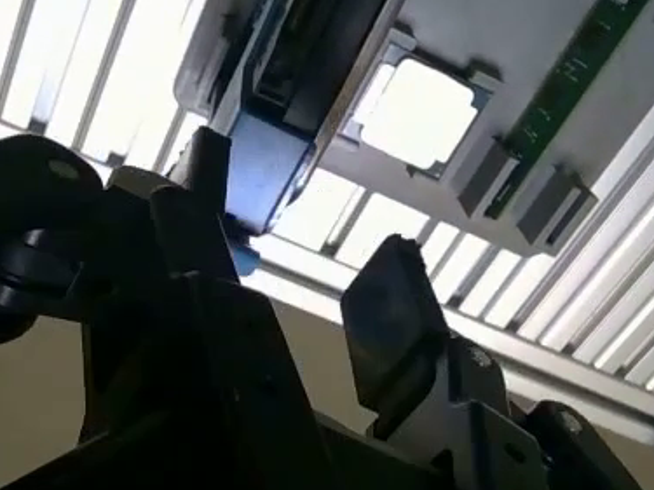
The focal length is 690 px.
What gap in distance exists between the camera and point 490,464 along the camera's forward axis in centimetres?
9.0

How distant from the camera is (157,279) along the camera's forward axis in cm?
9.9

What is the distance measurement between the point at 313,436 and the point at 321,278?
0.296m

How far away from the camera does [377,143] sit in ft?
1.029

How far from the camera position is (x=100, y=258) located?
0.101 m

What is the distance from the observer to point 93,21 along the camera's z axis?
298 mm

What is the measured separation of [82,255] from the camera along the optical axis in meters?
0.098

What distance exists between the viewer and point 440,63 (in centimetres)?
31.0

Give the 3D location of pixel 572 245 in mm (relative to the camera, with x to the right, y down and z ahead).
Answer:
(128, 0, 373)

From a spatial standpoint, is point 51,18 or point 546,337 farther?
point 546,337

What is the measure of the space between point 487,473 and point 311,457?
0.026m

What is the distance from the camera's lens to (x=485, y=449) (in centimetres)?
9.3

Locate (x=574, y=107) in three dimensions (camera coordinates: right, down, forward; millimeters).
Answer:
(103, -58, 298)

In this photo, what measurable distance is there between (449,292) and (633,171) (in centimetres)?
11.0

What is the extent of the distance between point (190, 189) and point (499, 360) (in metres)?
0.322

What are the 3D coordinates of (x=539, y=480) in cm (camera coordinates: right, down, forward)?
(2.8, 3.1, 9.2)

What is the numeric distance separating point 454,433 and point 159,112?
0.846ft

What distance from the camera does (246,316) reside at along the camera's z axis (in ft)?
0.304

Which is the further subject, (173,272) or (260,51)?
(260,51)

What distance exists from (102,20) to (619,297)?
306mm

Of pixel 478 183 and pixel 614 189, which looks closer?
pixel 478 183

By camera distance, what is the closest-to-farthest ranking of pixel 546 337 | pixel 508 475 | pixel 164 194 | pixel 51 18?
pixel 508 475, pixel 164 194, pixel 51 18, pixel 546 337

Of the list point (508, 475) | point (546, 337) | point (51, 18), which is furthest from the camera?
point (546, 337)
